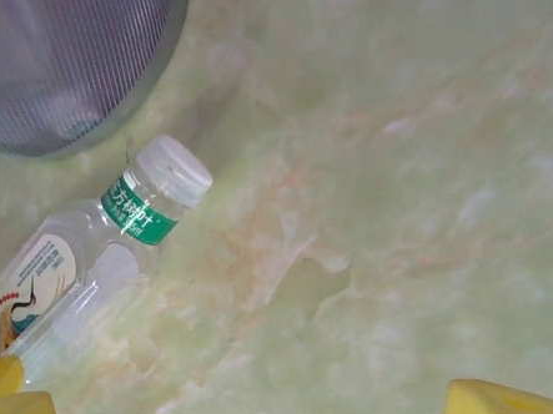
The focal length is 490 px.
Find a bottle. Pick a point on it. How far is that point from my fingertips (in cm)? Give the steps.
Where the fingertips would meet: at (248, 409), depth ≈ 9.3 cm
Bottle: at (95, 248), depth ≈ 24.9 cm
Forward = object depth − fingertip depth = 24.9 − 9.3 = 15.6 cm
Right of the fingertips ≈ -7.6 cm
Down from the fingertips ≈ -2.1 cm
Distance = √(forward² + right² + down²) = √(15.6² + (-7.6)² + (-2.1)²) = 17.5 cm
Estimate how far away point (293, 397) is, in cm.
25.5
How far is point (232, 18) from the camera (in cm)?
29.0
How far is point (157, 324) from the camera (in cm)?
29.1
